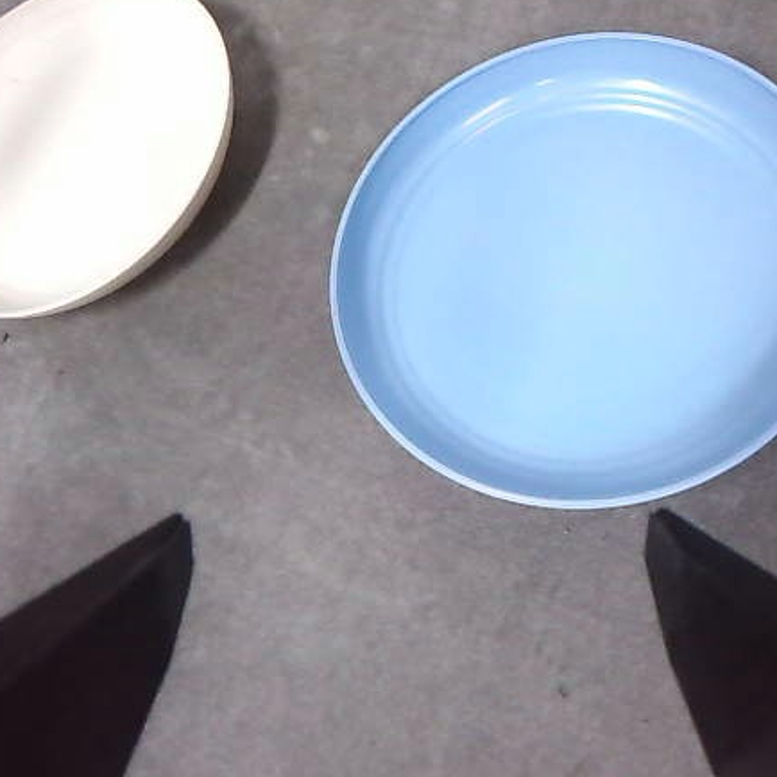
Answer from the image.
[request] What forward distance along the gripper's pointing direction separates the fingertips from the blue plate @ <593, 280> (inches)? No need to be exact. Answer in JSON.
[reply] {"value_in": 8}
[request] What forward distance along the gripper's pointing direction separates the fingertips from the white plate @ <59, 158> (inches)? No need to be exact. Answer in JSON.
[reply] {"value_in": 13}
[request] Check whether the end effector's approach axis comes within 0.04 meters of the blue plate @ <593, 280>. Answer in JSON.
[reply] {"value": false}
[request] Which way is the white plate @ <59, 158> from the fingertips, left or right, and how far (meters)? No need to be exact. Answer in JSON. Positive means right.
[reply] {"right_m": -0.19}
